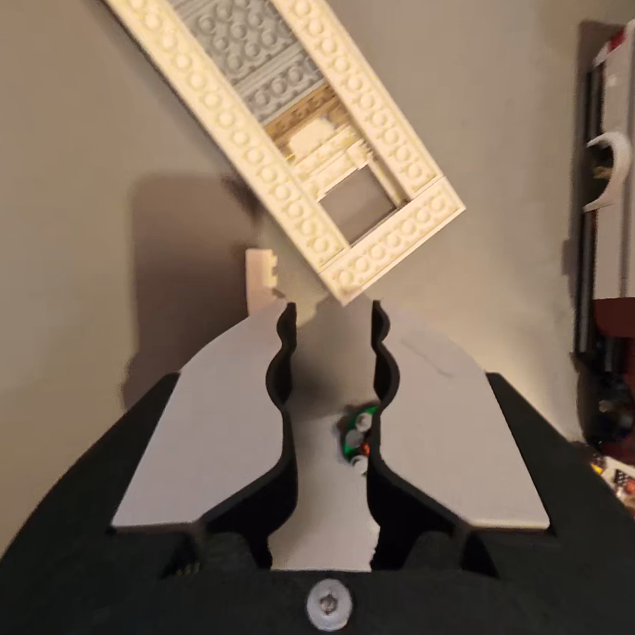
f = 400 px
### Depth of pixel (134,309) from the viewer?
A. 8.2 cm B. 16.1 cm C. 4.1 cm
B

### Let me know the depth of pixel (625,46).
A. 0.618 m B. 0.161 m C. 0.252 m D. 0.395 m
B

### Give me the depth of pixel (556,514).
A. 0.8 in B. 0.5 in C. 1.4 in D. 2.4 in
D

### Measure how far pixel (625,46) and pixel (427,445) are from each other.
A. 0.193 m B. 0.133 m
A

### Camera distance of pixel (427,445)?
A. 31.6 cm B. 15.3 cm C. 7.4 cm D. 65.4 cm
C

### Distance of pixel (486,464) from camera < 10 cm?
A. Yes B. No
A

